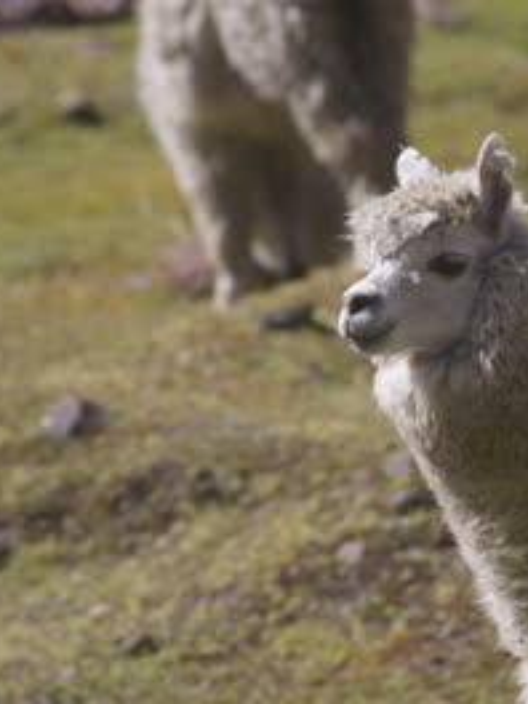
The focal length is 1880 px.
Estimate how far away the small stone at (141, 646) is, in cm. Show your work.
Edges: (117, 649), (158, 640)
True span ≈ 25.6 cm
Span in pixels = √((158 − 117)² + (649 − 640)²) = 42 px
Depth = focal length × true span / span in pixels = 1880 × 25.6 / 42 = 1145.9 cm
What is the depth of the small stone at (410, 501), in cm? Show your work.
Edges: (386, 507), (432, 495)
True span ≈ 30.7 cm
Span in pixels = √((432 − 386)² + (507 − 495)²) = 48 px
Depth = focal length × true span / span in pixels = 1880 × 30.7 / 48 = 1202.4 cm
